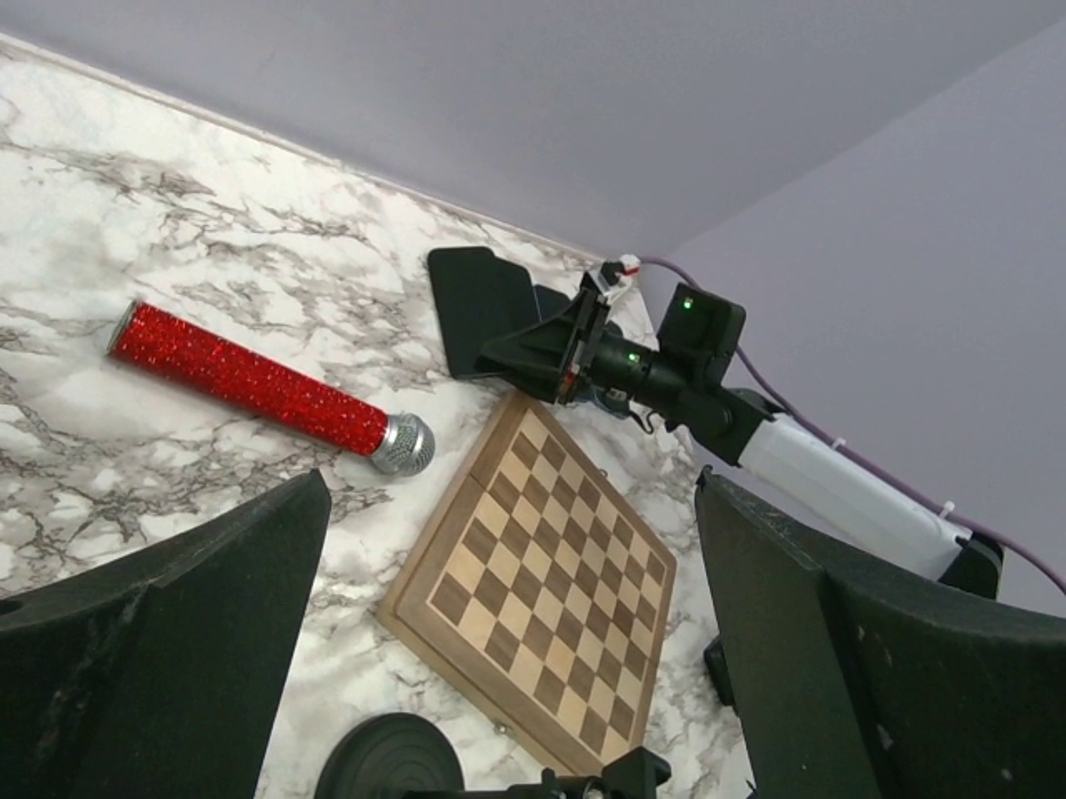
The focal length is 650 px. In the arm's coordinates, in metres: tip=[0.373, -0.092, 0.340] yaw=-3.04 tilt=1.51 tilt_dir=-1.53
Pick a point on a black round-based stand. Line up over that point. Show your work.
Black round-based stand: pixel (393, 756)
Where the gripper would land: (73, 693)
Gap right in the picture ~ 0.190 m
Gap up in the picture ~ -0.014 m
Picture right, in the arm's axes = (cos(yaw), sin(yaw)) = (cos(-3.04), sin(-3.04)) = (-0.995, -0.101)
Picture up, in the arm's axes = (-sin(yaw), cos(yaw)) = (0.101, -0.995)
Move = gap right * picture right + gap up * picture up = 0.190 * (-0.995, -0.101) + (-0.014) * (0.101, -0.995) = (-0.190, -0.005) m
Goal = tip + move = (0.373, -0.092) + (-0.190, -0.005) = (0.183, -0.097) m
Distance to move = sqrt((-0.190)**2 + (-0.005)**2) = 0.190 m
Already lined up (within 0.02 m)? 0.190 >= 0.02, so no
